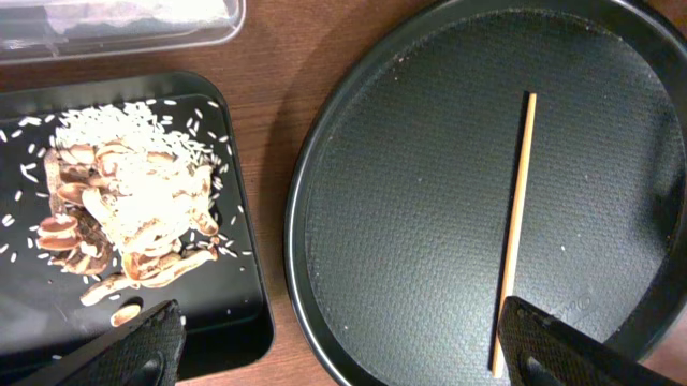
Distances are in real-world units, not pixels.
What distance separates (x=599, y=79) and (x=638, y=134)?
0.061 metres

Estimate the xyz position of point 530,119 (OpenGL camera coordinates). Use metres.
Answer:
(0.144, 0.057, -0.267)

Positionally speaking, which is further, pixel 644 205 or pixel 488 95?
pixel 644 205

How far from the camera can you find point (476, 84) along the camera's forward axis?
0.837 feet

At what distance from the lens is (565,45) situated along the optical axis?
26.0 cm

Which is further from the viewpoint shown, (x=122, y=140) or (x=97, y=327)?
(x=97, y=327)

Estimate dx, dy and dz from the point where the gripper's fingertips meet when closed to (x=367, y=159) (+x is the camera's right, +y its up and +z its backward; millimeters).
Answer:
(18, 59, -159)

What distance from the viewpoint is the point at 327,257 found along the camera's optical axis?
264mm

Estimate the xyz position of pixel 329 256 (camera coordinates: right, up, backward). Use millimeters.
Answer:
(-12, -47, -264)

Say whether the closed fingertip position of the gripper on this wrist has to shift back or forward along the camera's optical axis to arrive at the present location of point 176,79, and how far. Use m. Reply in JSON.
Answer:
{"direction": "forward", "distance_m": 0.100}

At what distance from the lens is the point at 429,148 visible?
26.0cm

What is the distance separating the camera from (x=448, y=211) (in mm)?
273

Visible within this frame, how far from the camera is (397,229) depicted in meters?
0.269

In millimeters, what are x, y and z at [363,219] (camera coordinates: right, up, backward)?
(14, -19, -263)

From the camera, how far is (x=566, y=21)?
0.256 meters

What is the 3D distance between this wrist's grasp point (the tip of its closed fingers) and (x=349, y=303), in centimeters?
18.7

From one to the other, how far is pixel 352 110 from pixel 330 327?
16.7cm

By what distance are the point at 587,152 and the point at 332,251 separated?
222 mm

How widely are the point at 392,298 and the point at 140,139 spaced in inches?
8.48

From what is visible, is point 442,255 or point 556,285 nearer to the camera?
point 442,255

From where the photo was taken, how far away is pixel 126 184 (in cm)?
21.9

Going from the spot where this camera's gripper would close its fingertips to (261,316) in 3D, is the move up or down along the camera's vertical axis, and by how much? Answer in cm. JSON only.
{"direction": "down", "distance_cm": 5.9}

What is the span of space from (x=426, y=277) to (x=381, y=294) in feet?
0.128

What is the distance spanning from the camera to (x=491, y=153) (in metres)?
0.268

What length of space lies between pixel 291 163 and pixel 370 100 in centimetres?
7.2

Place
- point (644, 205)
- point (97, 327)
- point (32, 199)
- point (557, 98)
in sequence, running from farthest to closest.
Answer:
1. point (644, 205)
2. point (557, 98)
3. point (97, 327)
4. point (32, 199)

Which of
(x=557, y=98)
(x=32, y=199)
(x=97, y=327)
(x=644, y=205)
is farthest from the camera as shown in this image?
(x=644, y=205)
